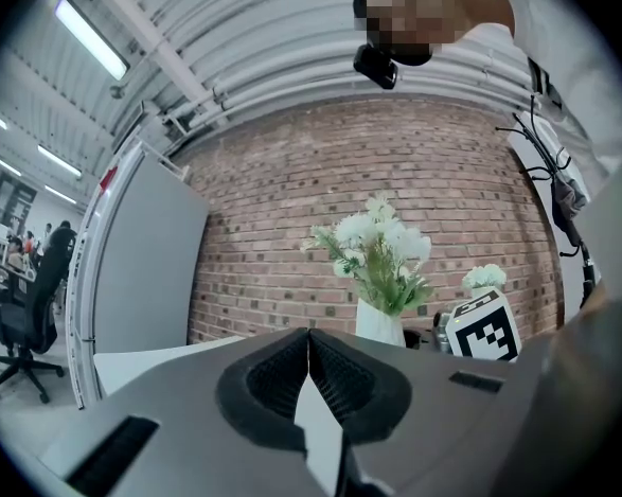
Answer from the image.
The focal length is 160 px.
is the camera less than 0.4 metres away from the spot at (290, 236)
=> No.
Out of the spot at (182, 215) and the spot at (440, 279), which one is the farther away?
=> That would be the spot at (182, 215).
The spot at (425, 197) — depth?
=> 0.657 metres, roughly.
